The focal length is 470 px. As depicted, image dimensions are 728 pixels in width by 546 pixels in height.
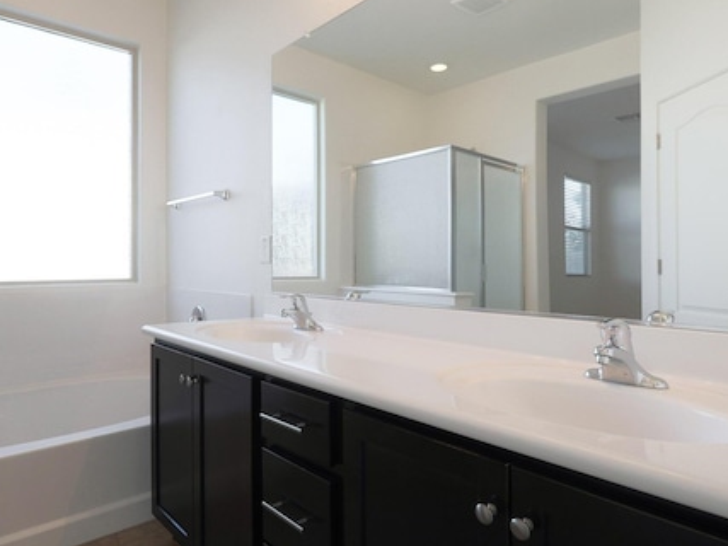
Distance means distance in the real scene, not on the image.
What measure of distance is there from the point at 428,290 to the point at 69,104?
2.44m

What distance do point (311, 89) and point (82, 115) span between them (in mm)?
1664

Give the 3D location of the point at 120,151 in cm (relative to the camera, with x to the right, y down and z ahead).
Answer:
(-152, -76, 279)

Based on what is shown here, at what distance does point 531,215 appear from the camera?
1246 millimetres

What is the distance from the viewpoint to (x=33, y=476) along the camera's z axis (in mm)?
1627

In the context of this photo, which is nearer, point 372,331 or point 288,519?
point 288,519

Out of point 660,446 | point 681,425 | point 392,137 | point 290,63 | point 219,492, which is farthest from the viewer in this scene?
point 290,63

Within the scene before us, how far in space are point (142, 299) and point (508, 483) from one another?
2.64 m

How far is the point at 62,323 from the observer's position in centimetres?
250

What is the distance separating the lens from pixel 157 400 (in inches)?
65.5

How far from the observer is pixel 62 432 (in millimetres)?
2376

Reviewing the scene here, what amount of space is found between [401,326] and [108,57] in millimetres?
2540

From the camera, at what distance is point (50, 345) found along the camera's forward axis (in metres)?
2.46

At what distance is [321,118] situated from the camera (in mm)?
1834

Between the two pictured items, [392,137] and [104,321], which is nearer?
[392,137]

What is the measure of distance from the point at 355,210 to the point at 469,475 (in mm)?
1131

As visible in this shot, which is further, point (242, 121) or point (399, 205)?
point (242, 121)

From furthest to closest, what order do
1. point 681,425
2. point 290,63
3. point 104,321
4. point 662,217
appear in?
1. point 104,321
2. point 290,63
3. point 662,217
4. point 681,425

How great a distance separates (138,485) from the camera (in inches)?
74.7

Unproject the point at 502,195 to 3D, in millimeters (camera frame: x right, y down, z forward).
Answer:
(374, -215, 1322)

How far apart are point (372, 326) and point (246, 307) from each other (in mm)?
800

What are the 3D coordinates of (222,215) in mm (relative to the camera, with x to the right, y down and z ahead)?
(-737, -296, 2370)

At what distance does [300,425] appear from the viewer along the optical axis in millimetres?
1043
